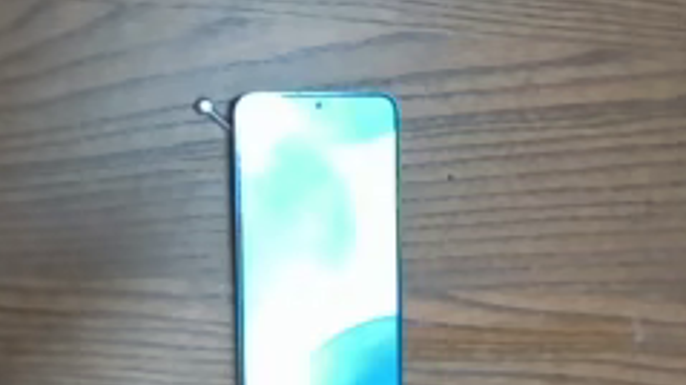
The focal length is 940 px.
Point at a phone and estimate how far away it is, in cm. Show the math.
Pixel: (311, 136)
Edge pixels: (235, 271), (399, 268)
Size in the image = √((399 − 235)² + (271 − 268)²) = 164 px
Actual size ≈ 7.5 cm
Distance = focal length × actual size ÷ size in the image = 940 × 7.5 ÷ 164 = 43.0 cm
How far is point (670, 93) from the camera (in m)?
0.46
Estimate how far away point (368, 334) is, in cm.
42.2
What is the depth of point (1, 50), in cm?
39.6
